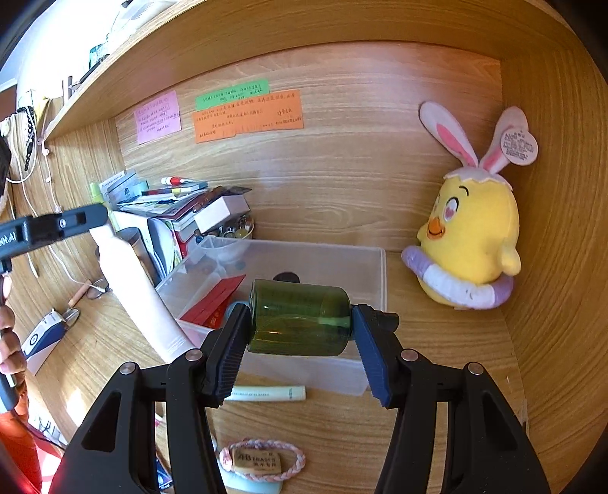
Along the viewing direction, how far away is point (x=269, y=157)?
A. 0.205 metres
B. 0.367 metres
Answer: B
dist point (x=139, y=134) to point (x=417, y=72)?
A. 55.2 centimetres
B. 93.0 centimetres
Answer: A
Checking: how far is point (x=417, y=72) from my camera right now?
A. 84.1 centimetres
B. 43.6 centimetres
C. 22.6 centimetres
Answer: C
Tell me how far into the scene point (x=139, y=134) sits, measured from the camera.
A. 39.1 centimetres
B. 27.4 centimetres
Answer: A
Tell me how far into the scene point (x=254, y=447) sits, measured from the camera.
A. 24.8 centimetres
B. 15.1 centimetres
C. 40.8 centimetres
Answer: B
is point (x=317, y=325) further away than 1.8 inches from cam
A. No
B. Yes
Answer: B
